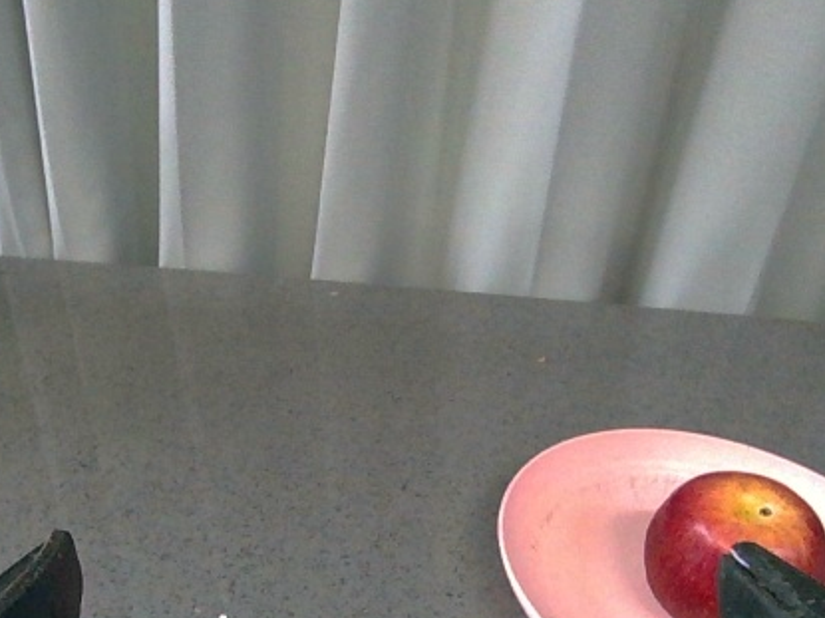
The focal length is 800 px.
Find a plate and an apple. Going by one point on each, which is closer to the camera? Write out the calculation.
Plate: pixel (579, 505), depth ≈ 47.2 cm
Apple: pixel (724, 507), depth ≈ 37.1 cm
Comparison: 37.1 < 47.2
Answer: apple
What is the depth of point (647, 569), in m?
0.400
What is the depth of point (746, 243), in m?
0.677
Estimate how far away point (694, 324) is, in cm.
69.5
